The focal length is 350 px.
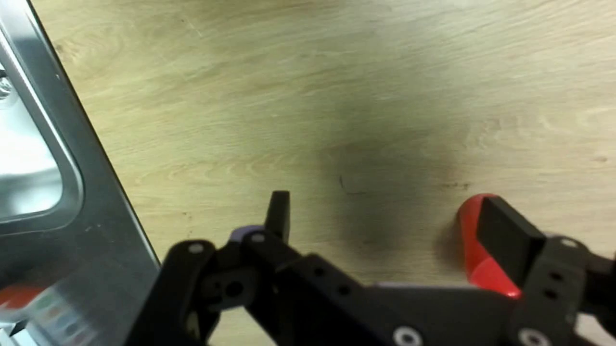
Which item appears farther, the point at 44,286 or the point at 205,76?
the point at 44,286

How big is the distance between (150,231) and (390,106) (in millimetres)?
365

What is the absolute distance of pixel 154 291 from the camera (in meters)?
0.091

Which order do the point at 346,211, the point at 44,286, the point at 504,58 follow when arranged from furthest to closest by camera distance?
the point at 44,286
the point at 346,211
the point at 504,58

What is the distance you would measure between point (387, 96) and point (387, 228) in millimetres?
159

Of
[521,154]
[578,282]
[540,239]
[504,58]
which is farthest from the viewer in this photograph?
[521,154]

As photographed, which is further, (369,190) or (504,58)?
(369,190)

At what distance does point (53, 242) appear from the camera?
54.6 centimetres

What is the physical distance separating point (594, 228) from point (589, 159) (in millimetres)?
83

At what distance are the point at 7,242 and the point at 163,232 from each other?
29.4 centimetres

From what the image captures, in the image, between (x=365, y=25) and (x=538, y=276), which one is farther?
(x=365, y=25)

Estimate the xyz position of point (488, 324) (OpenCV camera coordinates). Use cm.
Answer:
(4.2, 3.5, 8.3)

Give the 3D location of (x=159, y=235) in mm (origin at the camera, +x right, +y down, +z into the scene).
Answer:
(-211, 85, 494)

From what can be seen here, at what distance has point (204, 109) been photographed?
1.281 ft

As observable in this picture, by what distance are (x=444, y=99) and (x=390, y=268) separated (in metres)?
0.223

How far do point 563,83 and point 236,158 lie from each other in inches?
13.12

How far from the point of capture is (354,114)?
1.192 ft

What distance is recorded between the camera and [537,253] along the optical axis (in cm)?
12.2

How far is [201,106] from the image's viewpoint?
39.0cm

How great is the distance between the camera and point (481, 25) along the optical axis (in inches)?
12.15

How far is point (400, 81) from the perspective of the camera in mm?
341

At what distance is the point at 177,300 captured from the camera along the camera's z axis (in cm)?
8.8

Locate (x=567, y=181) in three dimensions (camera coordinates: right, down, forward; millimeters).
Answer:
(259, 8, 357)
